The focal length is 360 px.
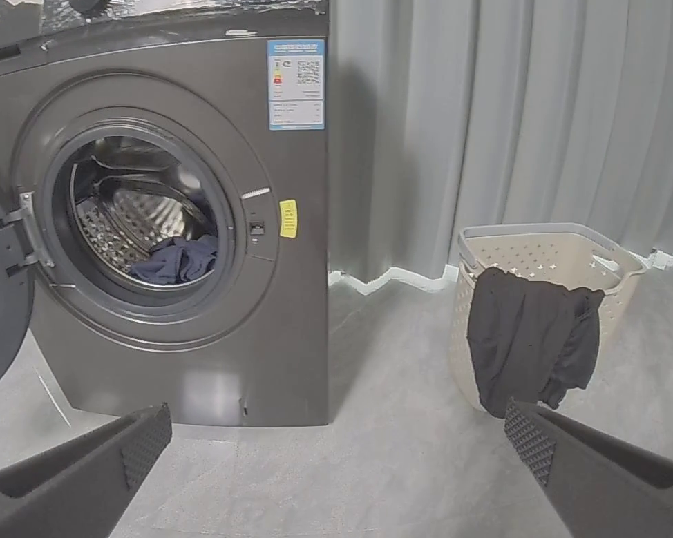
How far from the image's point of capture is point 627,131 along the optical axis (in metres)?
1.039

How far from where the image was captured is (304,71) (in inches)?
15.27

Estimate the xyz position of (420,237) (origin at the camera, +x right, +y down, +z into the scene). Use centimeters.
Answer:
(28.2, -10.2, 118.7)

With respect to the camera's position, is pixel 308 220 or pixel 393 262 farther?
pixel 393 262

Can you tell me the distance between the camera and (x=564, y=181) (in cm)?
113.6

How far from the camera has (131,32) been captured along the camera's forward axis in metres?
0.341

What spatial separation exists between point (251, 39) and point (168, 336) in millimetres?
487

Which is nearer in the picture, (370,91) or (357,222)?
(370,91)

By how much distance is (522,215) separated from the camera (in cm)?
116.8

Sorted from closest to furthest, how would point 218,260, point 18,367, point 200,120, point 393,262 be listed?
point 200,120, point 218,260, point 18,367, point 393,262

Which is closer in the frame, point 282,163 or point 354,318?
point 282,163

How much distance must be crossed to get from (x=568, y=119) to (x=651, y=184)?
22.34 inches

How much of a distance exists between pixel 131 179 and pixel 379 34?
723 millimetres

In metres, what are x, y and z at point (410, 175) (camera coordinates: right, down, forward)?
(0.238, -0.297, 1.106)

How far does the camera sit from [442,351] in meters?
0.947

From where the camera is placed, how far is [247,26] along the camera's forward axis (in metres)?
0.354

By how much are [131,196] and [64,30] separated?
0.485 meters

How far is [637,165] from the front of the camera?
3.523 feet

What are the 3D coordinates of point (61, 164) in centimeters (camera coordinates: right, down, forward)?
(-40.0, -14.3, 42.7)

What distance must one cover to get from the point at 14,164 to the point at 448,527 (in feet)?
3.063

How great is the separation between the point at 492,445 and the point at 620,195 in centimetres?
111.0

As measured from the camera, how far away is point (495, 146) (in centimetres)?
101.1

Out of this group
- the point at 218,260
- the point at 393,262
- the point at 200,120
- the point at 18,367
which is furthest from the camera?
the point at 393,262
